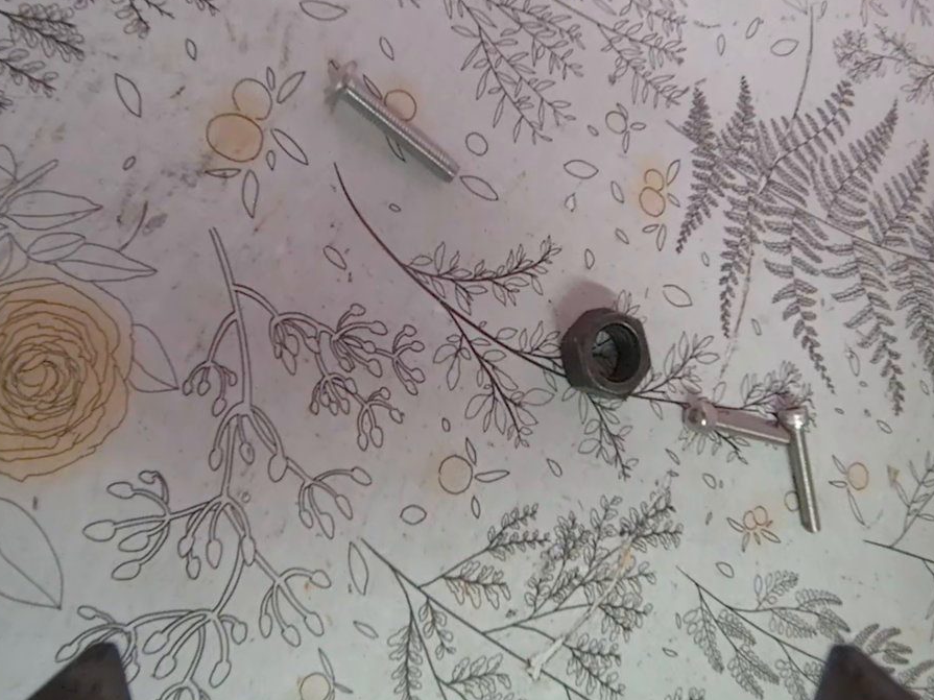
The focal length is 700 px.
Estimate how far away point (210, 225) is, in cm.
16.4
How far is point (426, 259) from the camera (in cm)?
18.1
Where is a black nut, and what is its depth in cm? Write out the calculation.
Location: (604, 348)
Edge pixels: (560, 352), (648, 352)
Size in the image = 648 − 560 = 88 px
True size ≈ 2.4 cm
Distance from the camera = focal length × true size ÷ size in the image = 700 × 2.4 ÷ 88 = 19.1 cm
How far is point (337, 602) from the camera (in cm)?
16.3
